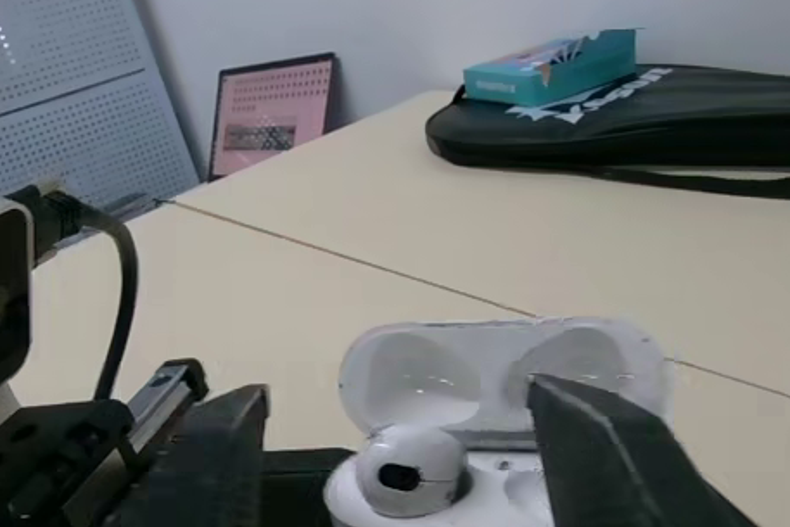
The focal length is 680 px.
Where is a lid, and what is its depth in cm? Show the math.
Location: (455, 377)
Edges: (339, 389), (669, 378)
Size in pixels = √((669 - 339)² + (389 - 378)²) = 330 px
Real size ≈ 5.4 cm
Depth = focal length · real size / size in pixels = 680 · 5.4 / 330 = 11.1 cm
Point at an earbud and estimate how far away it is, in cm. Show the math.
Location: (408, 463)
Edges: (356, 471), (460, 471)
Size in pixels = 460 - 356 = 104 px
Real size ≈ 1.7 cm
Depth = focal length · real size / size in pixels = 680 · 1.7 / 104 = 11.1 cm
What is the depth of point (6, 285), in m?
0.132
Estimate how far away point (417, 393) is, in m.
0.119
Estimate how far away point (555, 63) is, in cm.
60.7
